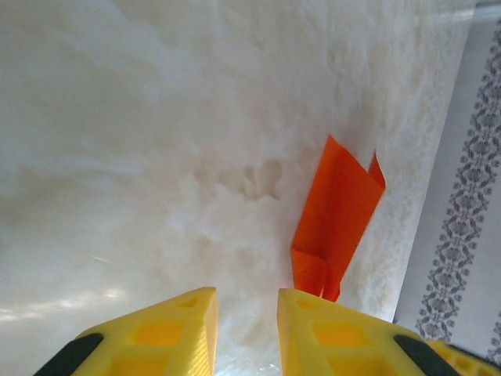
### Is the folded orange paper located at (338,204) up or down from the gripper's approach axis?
down

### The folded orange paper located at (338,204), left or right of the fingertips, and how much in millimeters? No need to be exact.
77mm right

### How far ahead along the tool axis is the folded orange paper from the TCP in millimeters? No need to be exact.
161mm

